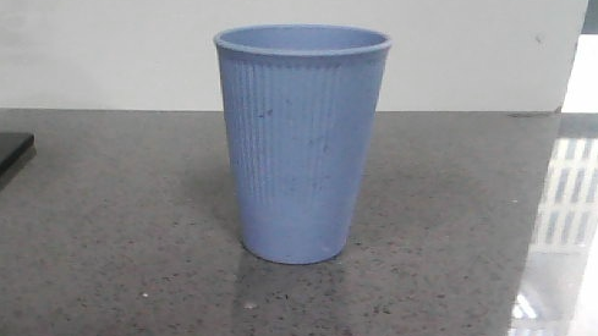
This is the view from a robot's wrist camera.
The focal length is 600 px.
est. length of the pale blue cup at (302,139) ... 0.125 m
the pale blue cup at (302,139) physical width ... 0.066 m
lens-to-pale blue cup at (302,139) distance ... 0.268 m
